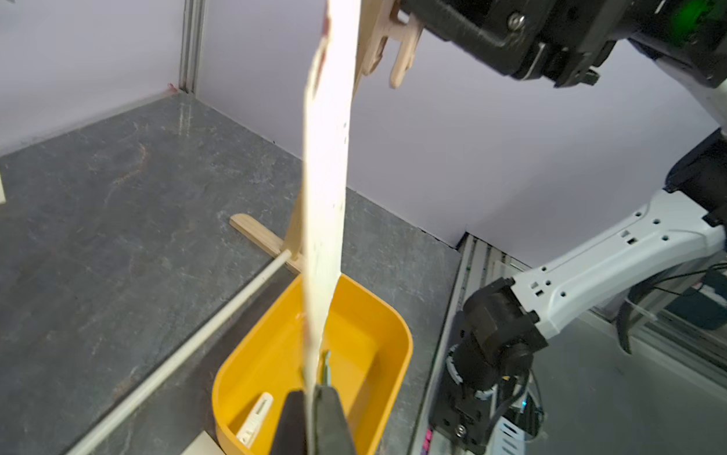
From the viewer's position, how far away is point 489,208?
80.3 centimetres

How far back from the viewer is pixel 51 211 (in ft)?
1.632

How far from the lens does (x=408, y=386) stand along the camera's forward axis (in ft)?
1.783

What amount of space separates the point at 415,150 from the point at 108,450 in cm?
64.6

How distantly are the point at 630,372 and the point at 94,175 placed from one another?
91.7cm

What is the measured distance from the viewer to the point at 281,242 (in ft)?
2.008

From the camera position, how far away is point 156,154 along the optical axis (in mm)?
660

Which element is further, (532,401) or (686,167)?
(532,401)

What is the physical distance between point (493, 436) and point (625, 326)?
1.265ft

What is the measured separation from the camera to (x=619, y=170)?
0.702 meters

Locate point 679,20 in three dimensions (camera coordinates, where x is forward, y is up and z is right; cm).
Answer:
(23.9, 11.0, 17.3)

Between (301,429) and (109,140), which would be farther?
(109,140)

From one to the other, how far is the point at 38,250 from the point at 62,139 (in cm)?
24.3

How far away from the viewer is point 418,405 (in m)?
0.534

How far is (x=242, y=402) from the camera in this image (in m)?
0.436

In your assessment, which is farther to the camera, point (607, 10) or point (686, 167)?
point (686, 167)

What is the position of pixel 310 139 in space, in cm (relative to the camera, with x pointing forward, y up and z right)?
(7.2, 1.6, -1.0)

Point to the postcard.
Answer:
(328, 160)
